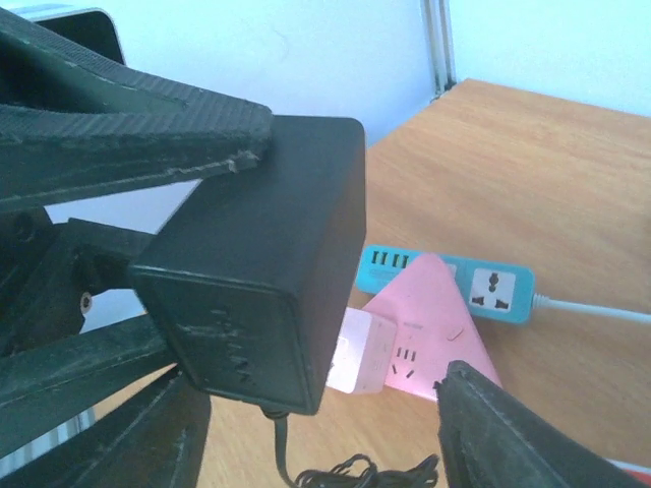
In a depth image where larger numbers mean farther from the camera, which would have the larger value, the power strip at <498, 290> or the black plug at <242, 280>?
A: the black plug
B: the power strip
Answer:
B: the power strip
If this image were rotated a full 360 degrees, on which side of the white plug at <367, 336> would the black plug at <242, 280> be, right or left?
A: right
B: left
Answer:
B: left
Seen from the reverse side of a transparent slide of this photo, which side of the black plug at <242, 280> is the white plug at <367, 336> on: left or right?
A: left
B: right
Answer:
A: left
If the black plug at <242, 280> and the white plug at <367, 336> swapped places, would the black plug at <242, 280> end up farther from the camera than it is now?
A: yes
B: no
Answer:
A: yes
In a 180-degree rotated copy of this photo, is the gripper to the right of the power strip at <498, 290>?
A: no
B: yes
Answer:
B: yes
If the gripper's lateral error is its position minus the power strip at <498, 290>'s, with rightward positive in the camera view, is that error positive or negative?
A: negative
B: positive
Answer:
A: negative
